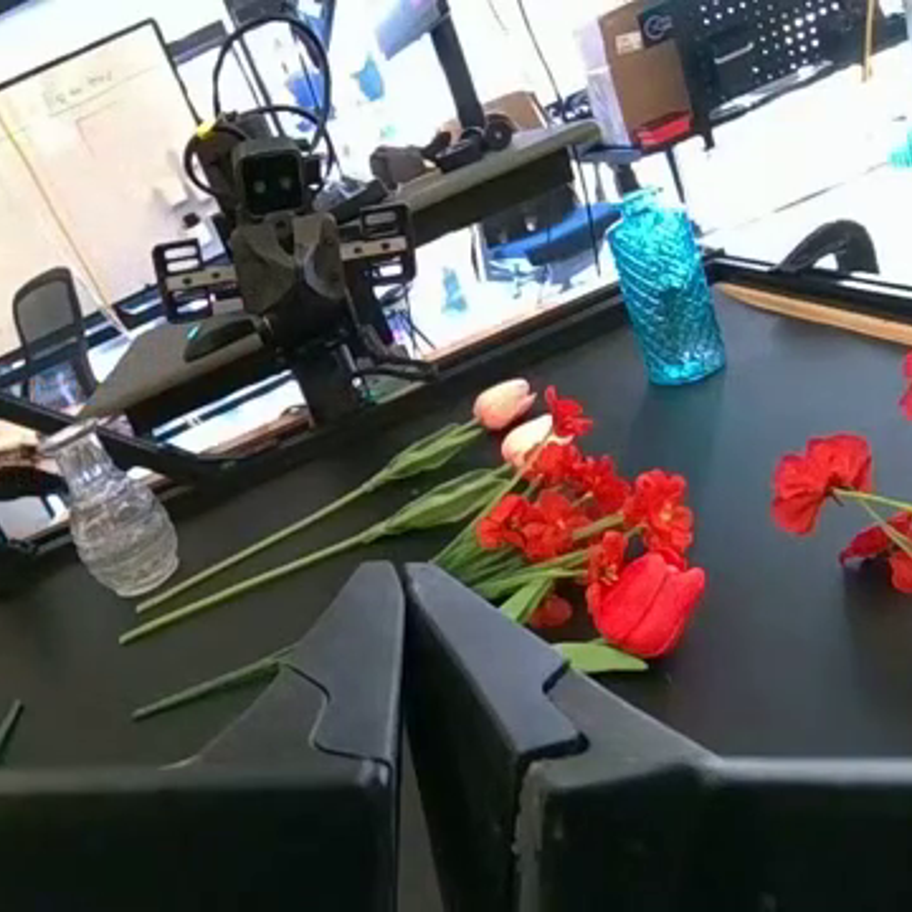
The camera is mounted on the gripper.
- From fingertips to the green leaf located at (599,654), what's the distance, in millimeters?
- roughly 268 millimeters
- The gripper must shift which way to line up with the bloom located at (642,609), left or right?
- right
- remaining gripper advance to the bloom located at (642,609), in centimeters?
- roughly 19.6 centimeters
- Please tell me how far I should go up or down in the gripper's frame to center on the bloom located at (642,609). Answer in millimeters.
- down by 120 millimeters
